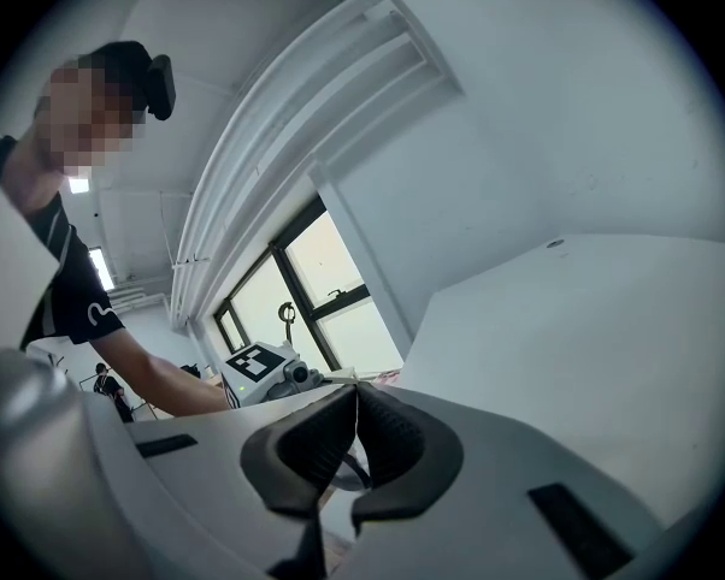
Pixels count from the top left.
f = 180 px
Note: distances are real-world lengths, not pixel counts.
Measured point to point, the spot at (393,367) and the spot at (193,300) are 294.5 cm apart.
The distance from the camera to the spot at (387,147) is 85.2 cm.
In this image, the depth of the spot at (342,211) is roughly 104.2 cm.
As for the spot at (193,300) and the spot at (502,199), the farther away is the spot at (193,300).
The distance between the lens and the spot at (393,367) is 150.6 cm.
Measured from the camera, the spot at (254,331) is 236.4 cm away.
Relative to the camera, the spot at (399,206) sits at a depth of 91.5 cm.
